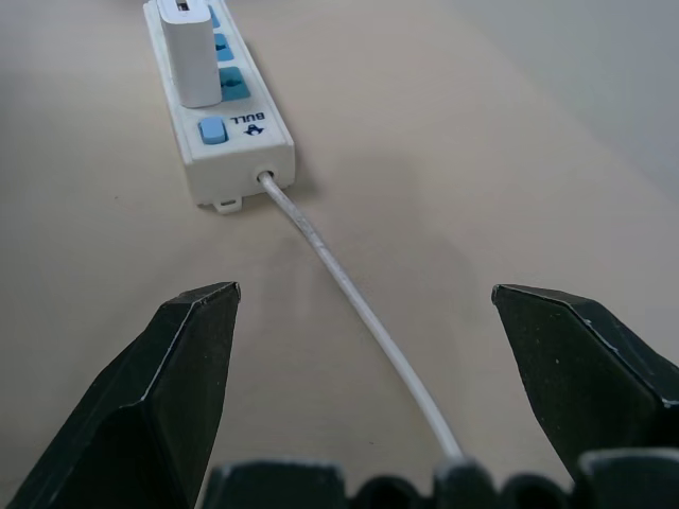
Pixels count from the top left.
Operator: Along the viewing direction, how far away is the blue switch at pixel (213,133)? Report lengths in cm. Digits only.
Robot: 21.6
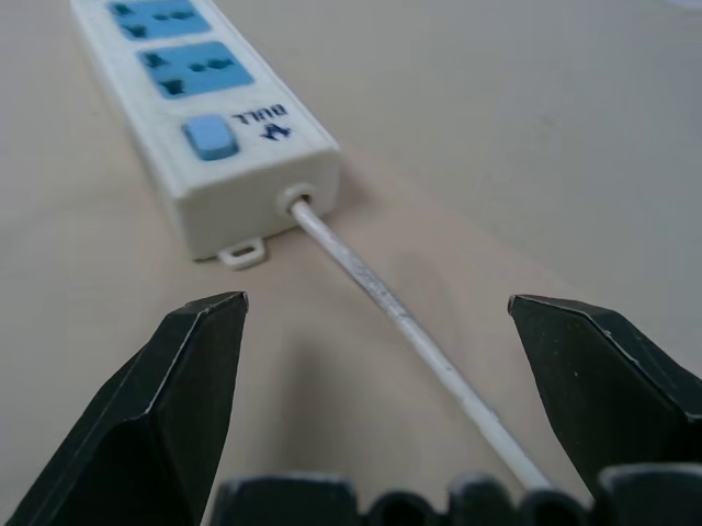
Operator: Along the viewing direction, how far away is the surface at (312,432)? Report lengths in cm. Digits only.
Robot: 12.4
